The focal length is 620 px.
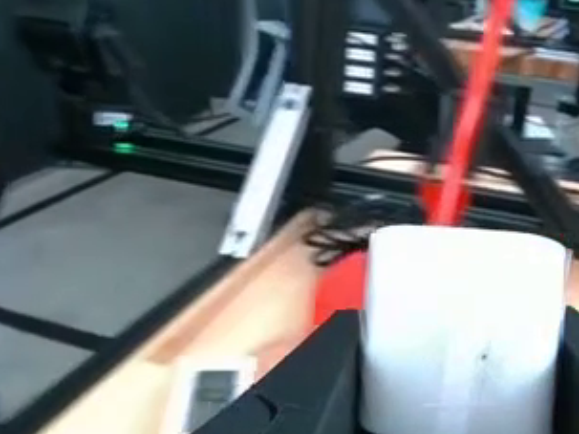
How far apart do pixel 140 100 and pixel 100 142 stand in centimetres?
5.7

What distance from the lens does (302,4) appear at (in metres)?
0.492

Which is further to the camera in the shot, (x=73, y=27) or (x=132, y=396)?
(x=73, y=27)

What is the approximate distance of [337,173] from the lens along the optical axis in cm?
58.5

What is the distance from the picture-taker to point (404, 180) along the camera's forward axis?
0.565 meters

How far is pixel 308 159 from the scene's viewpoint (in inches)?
21.04

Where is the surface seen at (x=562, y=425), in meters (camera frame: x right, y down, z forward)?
(0.039, 0.030, 0.083)

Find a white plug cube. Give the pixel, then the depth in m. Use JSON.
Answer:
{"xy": [463, 356], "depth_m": 0.088}

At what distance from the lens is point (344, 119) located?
1.761 feet

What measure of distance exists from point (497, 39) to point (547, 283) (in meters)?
0.352

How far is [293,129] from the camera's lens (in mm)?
508

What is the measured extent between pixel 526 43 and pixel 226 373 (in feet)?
4.316

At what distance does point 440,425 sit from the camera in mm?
88

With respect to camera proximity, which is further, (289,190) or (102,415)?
(289,190)

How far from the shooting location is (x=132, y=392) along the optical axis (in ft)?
1.113

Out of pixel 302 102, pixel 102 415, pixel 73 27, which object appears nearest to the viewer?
pixel 102 415

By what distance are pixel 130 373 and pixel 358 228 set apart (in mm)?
202

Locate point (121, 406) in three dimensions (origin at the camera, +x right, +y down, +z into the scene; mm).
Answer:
(-83, 95, 331)
